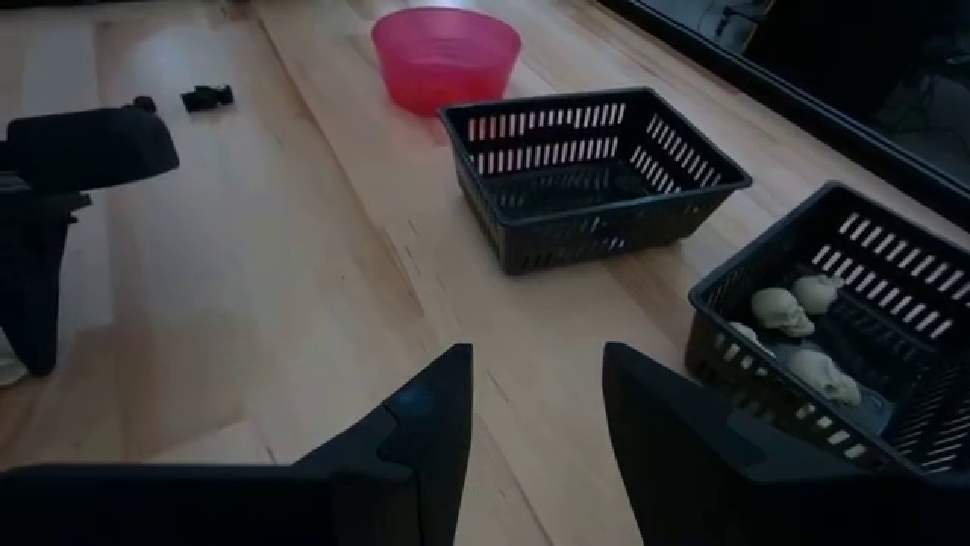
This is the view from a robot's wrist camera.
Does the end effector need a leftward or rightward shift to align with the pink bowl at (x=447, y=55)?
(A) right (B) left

(B)

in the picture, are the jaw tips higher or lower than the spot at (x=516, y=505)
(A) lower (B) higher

(B)

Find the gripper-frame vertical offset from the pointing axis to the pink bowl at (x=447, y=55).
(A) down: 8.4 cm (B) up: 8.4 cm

(B)

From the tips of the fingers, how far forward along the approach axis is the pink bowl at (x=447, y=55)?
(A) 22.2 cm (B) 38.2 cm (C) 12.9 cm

(B)

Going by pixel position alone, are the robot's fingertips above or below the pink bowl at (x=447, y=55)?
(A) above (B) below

(B)

